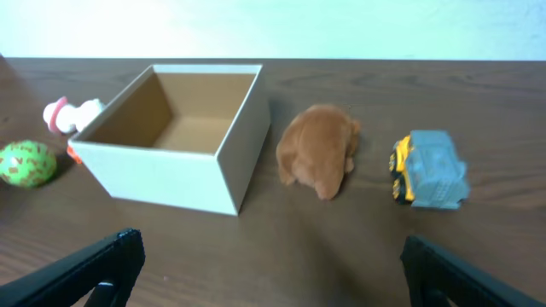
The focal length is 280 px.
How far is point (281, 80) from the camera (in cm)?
55.4
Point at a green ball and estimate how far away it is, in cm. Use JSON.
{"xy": [27, 158], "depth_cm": 37.9}
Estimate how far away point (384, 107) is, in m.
0.456
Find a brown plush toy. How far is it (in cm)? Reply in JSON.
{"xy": [319, 141], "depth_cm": 31.0}
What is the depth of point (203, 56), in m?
0.672
